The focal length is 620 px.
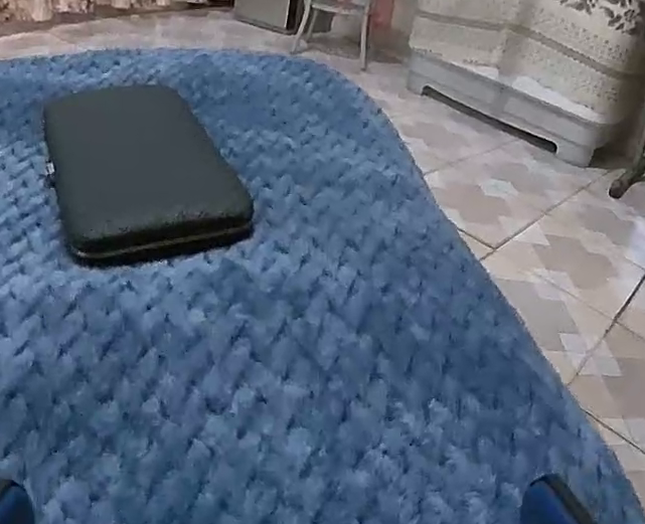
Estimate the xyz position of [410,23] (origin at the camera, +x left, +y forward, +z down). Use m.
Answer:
(-0.375, 2.439, -0.996)

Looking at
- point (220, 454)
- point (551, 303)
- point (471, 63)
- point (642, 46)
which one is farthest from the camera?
point (471, 63)

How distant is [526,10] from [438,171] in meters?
0.680

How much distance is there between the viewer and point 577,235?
148.5 centimetres

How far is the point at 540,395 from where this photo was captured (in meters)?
0.217

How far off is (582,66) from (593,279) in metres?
0.808

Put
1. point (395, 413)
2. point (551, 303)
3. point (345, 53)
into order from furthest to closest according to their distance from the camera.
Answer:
1. point (345, 53)
2. point (551, 303)
3. point (395, 413)

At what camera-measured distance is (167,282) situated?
9.08 inches

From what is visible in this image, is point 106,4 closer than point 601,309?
No

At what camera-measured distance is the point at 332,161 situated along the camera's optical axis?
1.088 ft

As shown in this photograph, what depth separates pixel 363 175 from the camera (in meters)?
0.325

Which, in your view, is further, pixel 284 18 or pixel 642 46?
pixel 284 18

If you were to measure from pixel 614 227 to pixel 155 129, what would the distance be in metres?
1.546

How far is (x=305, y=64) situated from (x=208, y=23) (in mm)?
2482

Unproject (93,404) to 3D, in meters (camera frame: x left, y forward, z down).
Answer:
(0.071, 0.178, 0.044)

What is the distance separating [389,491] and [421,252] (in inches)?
5.00

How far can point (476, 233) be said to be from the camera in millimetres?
1386

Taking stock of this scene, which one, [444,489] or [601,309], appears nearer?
[444,489]

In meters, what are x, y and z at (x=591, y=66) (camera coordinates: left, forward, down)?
(-0.843, 1.742, -0.614)

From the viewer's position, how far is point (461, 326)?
0.781 ft

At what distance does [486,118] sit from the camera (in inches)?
83.11

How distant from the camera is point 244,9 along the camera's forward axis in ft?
9.247

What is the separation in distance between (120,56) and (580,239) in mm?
1322
